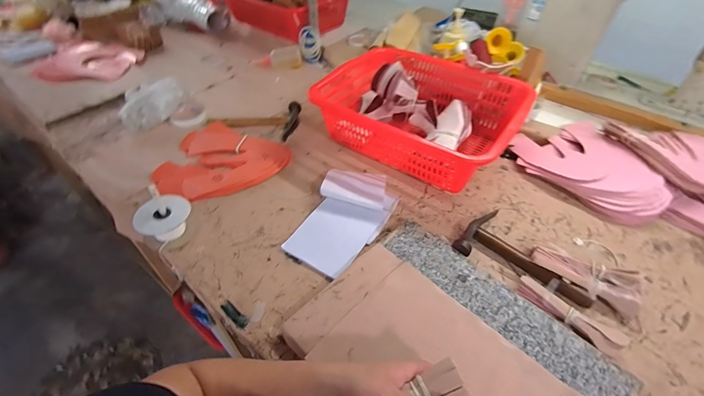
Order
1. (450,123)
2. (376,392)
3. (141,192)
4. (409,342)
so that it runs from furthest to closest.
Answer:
(450,123) → (141,192) → (409,342) → (376,392)

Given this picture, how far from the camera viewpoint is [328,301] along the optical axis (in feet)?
1.667

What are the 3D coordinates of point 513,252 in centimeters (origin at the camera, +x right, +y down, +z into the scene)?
(28.3, 9.6, 57.6)

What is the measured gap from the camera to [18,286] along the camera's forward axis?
1269mm

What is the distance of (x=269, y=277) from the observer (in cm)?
55.7

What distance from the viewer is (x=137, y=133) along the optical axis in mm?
815

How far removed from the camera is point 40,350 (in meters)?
1.063

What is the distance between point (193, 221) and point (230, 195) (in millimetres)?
88

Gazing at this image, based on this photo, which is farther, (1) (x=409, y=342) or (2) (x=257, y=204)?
(2) (x=257, y=204)

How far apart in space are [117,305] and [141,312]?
84mm

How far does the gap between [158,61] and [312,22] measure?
50.7 cm

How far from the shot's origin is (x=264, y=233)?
62.0 centimetres

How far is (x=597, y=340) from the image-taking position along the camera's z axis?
1.564 ft

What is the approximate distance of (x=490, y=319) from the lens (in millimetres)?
495

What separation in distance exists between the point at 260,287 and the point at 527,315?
0.419 metres

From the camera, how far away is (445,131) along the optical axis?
0.735 m

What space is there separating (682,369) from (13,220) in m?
1.817

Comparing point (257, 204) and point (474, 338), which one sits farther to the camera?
point (257, 204)

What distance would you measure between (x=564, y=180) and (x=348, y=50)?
0.760 meters

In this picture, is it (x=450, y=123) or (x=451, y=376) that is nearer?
(x=451, y=376)

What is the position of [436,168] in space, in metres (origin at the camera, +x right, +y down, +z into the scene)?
(0.168, -0.059, 0.656)

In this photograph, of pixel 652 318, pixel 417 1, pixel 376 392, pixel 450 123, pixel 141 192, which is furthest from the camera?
pixel 417 1

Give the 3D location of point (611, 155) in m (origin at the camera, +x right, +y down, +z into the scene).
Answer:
(0.542, -0.089, 0.690)
